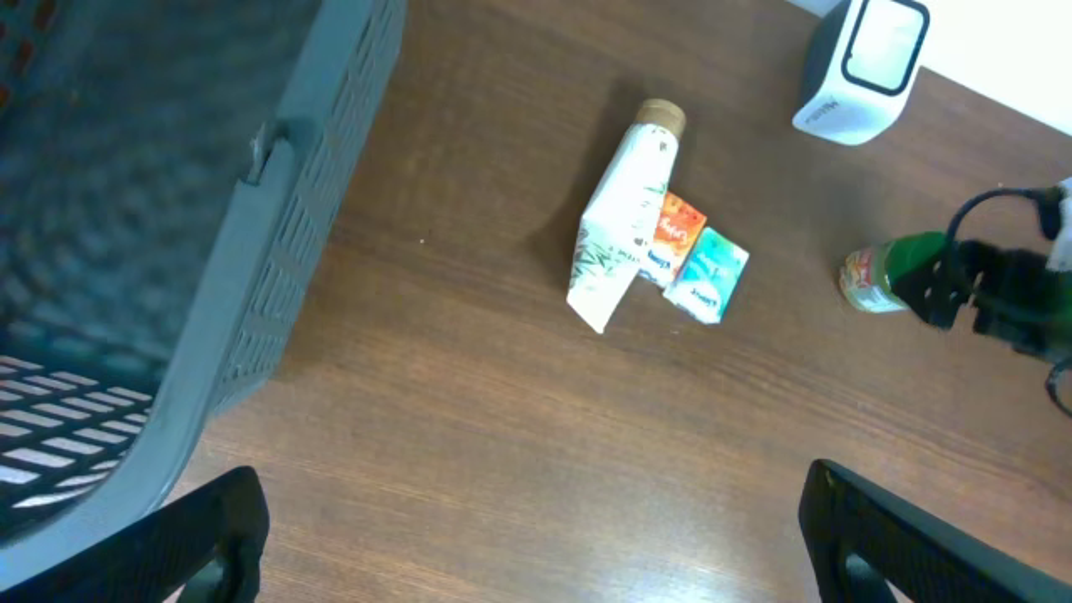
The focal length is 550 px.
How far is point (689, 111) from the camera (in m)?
0.55
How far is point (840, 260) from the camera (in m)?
0.56
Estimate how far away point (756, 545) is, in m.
0.50
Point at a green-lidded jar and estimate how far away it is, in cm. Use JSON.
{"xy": [876, 265], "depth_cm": 49.6}
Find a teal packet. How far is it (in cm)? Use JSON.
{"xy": [700, 290], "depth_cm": 48.8}
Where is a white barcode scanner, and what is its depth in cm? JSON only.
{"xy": [861, 66], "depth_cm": 51.2}
